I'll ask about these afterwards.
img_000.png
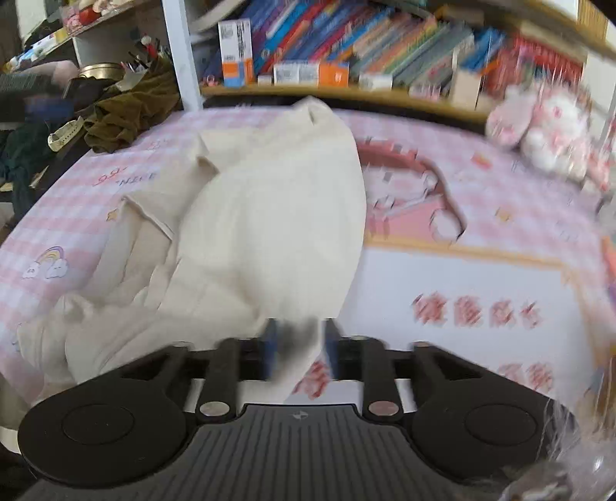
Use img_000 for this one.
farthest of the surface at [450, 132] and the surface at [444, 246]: the surface at [450, 132]
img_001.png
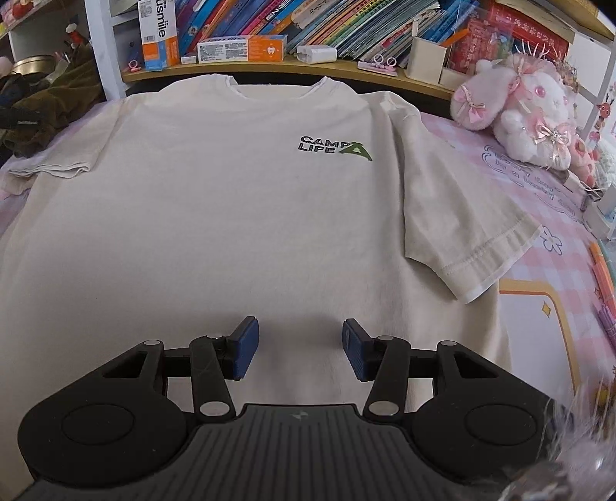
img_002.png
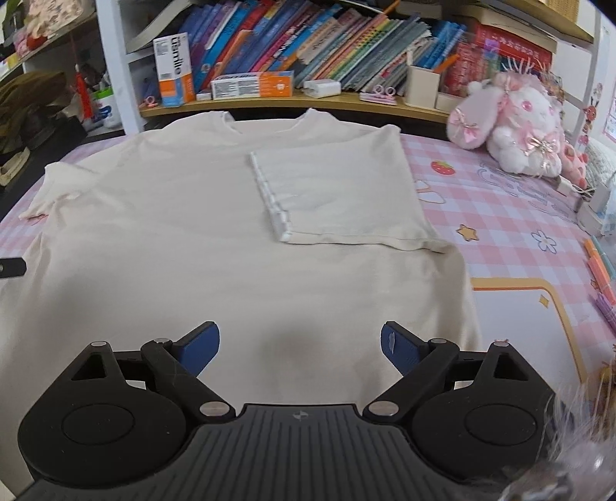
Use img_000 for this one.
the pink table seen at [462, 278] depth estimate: 28 centimetres
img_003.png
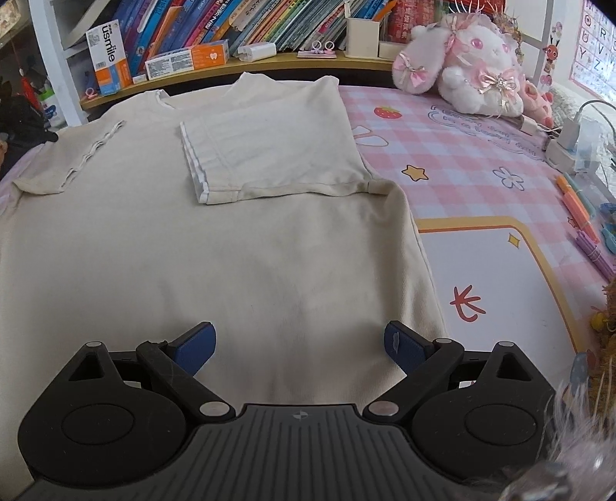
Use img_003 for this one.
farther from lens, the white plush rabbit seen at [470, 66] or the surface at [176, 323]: the white plush rabbit seen at [470, 66]
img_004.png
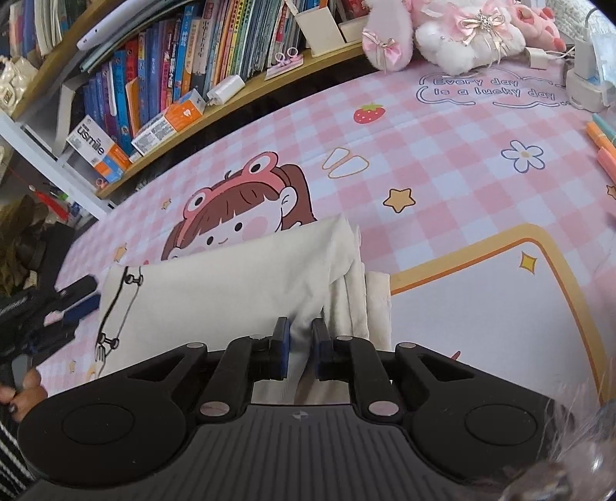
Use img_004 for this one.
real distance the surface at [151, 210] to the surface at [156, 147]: 13 centimetres
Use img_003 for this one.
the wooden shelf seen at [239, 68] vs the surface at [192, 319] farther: the wooden shelf seen at [239, 68]
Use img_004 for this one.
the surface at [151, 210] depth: 41 centimetres
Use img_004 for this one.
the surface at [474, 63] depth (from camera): 23 centimetres
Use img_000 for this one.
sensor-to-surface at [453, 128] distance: 51 centimetres
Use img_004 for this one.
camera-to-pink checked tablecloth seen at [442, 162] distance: 21 centimetres
